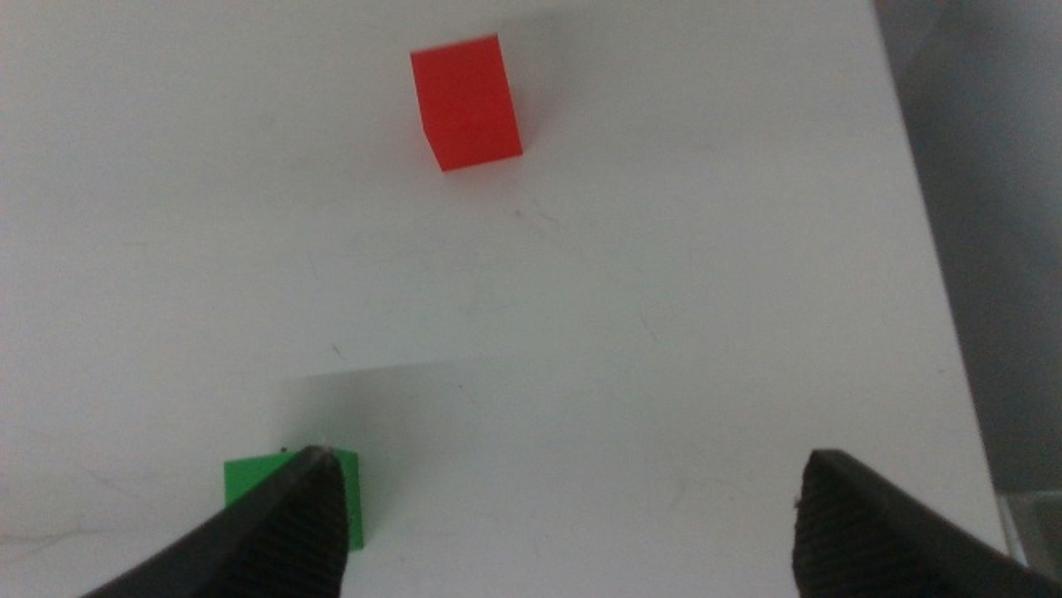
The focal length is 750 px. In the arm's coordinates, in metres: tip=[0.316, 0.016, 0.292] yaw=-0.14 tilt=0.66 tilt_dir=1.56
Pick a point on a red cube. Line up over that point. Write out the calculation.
Red cube: at (458, 72)
Spot straight below the gripper: (601, 524)
Gap right in the image ≈ -0.070 m
Gap up in the image ≈ 0.231 m
Image right, in the arm's axes = (cos(yaw), sin(yaw)) = (cos(-0.14), sin(-0.14)) = (0.990, -0.140)
Image up, in the arm's axes = (-sin(yaw), cos(yaw)) = (0.140, 0.990)
Move = gap right * image right + gap up * image up = -0.070 * (0.990, -0.140) + 0.231 * (0.140, 0.990) = (-0.037, 0.238) m
Target = tip + move = (0.316, 0.016) + (-0.037, 0.238) = (0.279, 0.254) m
Distance to move = sqrt((-0.037)^2 + 0.238^2) = 0.241 m
Lined up before moving (within 0.02 m)? 0.241 >= 0.02, so no
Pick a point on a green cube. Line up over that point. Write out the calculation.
Green cube: at (244, 470)
Spot straight below the gripper: (601, 524)
Gap right in the image ≈ -0.171 m
Gap up in the image ≈ 0.024 m
Image right, in the arm's axes = (cos(yaw), sin(yaw)) = (cos(-0.14), sin(-0.14)) = (0.990, -0.140)
Image up, in the arm's axes = (-sin(yaw), cos(yaw)) = (0.140, 0.990)
Move = gap right * image right + gap up * image up = -0.171 * (0.990, -0.140) + 0.024 * (0.140, 0.990) = (-0.166, 0.048) m
Target = tip + move = (0.316, 0.016) + (-0.166, 0.048) = (0.150, 0.064) m
Distance to move = sqrt((-0.166)^2 + 0.048^2) = 0.173 m
Lined up before moving (within 0.02 m)? 0.173 >= 0.02, so no
